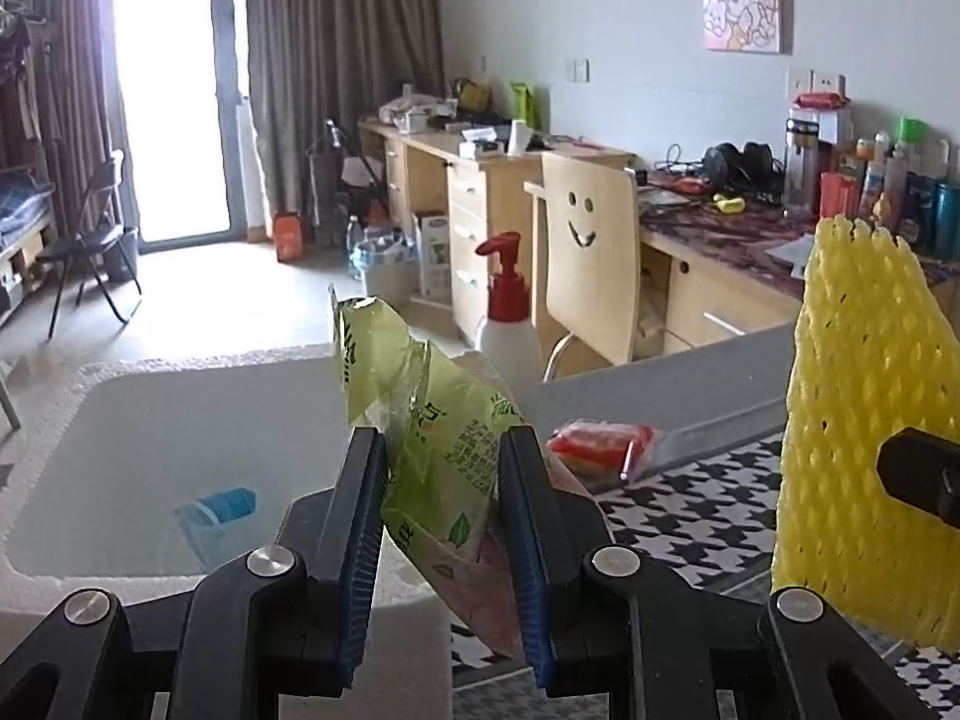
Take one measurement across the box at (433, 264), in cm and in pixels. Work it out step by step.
True size ~ 37.2 cm
Edge pixels: (432, 215), (435, 300)
Size in pixels = sqrt((435 - 432)**2 + (300 - 215)**2) = 85 px
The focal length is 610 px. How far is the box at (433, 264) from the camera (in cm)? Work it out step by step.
Distance from the camera = focal length * true size / size in pixels = 610 * 37.2 / 85 = 267.0 cm
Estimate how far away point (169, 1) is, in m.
3.178
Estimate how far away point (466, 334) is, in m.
2.335
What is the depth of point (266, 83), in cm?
338.6
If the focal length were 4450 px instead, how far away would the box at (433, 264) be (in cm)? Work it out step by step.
Distance from the camera = focal length * true size / size in pixels = 4450 * 37.2 / 85 = 1947.5 cm
